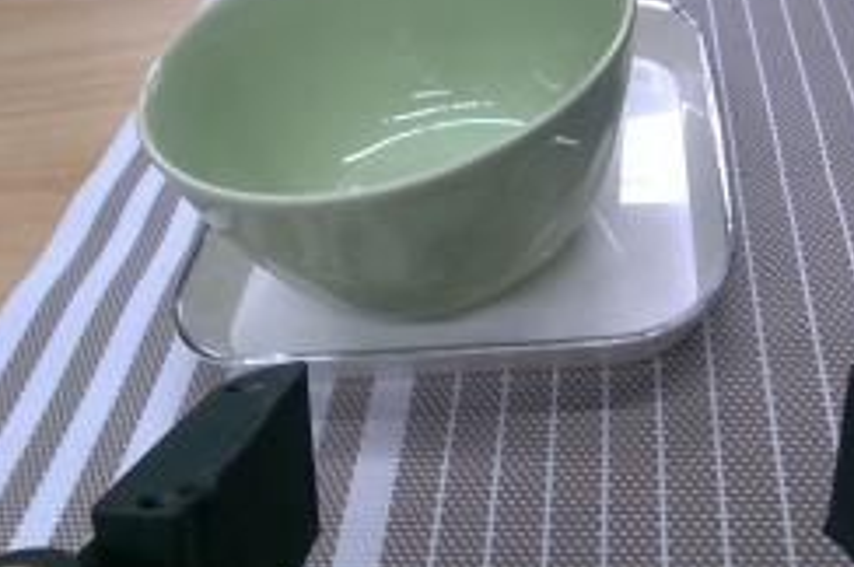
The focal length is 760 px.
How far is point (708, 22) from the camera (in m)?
0.278
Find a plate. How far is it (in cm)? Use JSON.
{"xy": [649, 260], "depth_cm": 20.9}
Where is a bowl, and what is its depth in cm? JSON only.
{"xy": [397, 117], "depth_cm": 24.4}
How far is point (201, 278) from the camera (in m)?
0.218
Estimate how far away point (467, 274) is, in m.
0.177
